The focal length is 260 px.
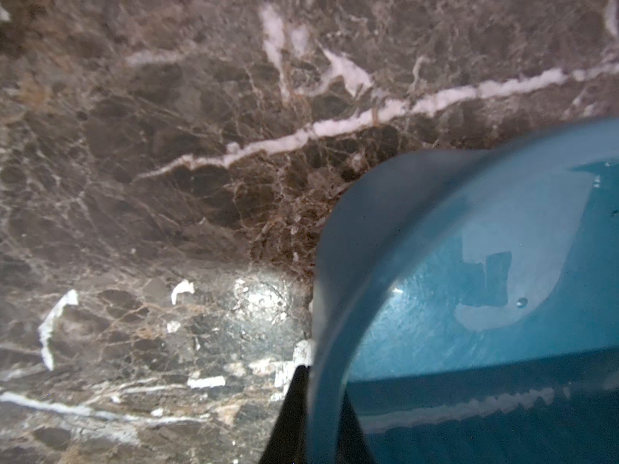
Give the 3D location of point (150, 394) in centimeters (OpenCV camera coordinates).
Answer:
(-7.9, 7.6, 13.1)

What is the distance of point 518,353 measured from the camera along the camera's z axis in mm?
144

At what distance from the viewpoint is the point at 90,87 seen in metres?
0.087

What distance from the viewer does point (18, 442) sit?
0.433 feet

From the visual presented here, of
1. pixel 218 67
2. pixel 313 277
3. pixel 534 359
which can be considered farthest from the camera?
pixel 534 359

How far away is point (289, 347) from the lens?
0.431ft

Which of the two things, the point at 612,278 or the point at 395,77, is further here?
the point at 612,278

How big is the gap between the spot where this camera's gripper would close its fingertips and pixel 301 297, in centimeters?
3.5

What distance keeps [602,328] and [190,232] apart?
225 mm

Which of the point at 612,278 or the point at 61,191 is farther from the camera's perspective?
the point at 612,278

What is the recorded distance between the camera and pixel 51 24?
0.081 m

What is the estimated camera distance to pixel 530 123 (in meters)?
0.107

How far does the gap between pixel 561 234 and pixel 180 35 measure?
175mm

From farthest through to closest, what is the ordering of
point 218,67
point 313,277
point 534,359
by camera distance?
point 534,359 → point 313,277 → point 218,67

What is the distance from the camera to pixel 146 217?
0.338 ft

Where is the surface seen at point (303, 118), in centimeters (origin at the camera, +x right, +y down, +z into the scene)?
(-0.2, -4.0, 9.7)

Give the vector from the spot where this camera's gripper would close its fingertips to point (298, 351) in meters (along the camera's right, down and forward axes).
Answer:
(-0.008, 0.007, 0.037)

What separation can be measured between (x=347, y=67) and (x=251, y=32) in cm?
3.4

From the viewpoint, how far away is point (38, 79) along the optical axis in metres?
0.085

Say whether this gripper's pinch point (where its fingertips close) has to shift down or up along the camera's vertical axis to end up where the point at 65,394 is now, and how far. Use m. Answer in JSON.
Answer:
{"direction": "down", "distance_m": 0.022}

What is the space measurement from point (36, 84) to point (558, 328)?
252 millimetres

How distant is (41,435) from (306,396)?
151 millimetres

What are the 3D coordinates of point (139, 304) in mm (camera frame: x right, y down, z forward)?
(-74, 30, 115)

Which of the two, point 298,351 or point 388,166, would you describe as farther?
point 298,351

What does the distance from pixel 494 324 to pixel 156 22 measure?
0.619 ft

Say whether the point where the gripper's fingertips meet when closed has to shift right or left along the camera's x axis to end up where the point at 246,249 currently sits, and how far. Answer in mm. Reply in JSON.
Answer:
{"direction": "left", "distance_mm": 30}

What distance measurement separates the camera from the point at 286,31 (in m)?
0.088
